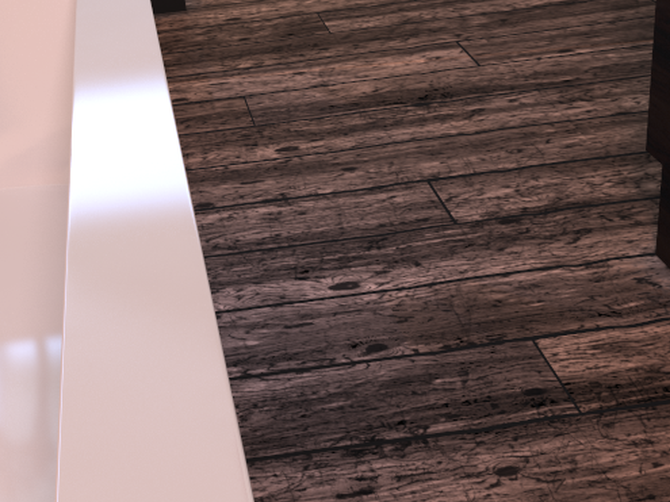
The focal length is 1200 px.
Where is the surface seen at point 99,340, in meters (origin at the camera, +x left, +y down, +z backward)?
(0.15, 0.06, -0.75)

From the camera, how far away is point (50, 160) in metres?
1.87

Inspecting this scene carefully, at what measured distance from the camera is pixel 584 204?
2.35 meters

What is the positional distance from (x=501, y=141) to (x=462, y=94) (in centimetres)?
31

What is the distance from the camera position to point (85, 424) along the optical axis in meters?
0.67

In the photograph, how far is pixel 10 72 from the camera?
1831mm

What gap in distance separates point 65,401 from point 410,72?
8.09 ft

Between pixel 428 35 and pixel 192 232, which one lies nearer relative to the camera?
pixel 192 232

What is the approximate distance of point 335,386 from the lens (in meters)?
1.86

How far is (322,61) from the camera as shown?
3.19m

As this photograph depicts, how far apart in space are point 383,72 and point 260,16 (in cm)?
67

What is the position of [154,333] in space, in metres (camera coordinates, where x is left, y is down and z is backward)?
(0.11, 0.05, -0.75)

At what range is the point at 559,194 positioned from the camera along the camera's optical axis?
240 cm

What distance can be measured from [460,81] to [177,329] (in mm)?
2318

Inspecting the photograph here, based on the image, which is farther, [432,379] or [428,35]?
[428,35]

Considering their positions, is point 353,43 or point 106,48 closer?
point 106,48

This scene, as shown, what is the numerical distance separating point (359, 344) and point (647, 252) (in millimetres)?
571

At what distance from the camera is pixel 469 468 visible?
66.1 inches

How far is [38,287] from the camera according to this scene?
62.0 inches

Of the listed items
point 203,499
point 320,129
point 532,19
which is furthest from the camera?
point 532,19

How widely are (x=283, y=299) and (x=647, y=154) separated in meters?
0.90

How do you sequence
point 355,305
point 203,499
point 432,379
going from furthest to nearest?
point 355,305
point 432,379
point 203,499

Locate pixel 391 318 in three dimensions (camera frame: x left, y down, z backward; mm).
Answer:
(-93, 112, -2026)
